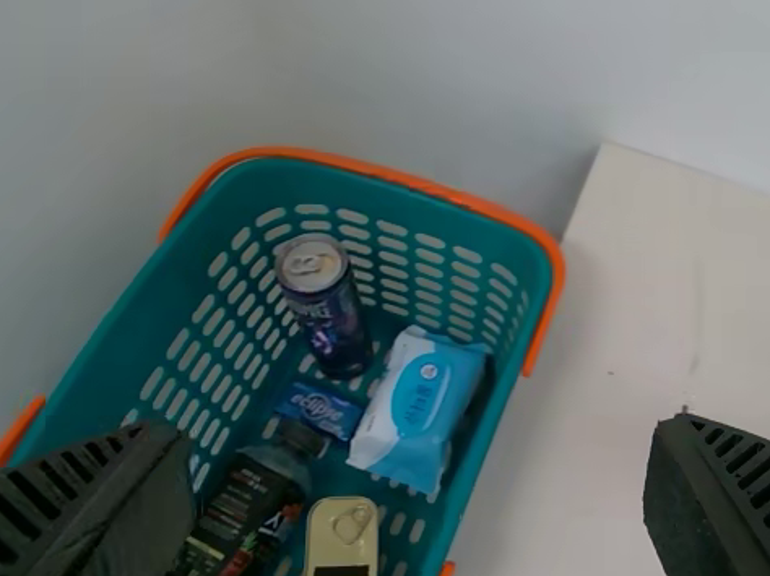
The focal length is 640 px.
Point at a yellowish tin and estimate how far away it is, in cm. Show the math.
Location: (343, 562)
Opposite edges: (305, 562), (378, 563)
Size in the image = sqrt((378 - 305)^2 + (563 - 562)^2) = 73 px
Physical size ≈ 5.6 cm
Distance = focal length * physical size / size in the image = 640 * 5.6 / 73 = 49.1 cm
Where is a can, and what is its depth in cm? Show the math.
Location: (327, 310)
Opposite edges: (295, 316), (357, 297)
Size in the image = sqrt((357 - 295)^2 + (316 - 297)^2) = 65 px
Physical size ≈ 5.1 cm
Distance = focal length * physical size / size in the image = 640 * 5.1 / 65 = 50.2 cm
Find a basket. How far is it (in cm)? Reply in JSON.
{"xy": [502, 250], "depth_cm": 48.2}
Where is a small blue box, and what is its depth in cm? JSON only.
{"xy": [324, 408], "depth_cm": 57.3}
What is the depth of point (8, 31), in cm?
41.8
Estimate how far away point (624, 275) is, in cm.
49.9
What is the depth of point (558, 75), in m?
0.513
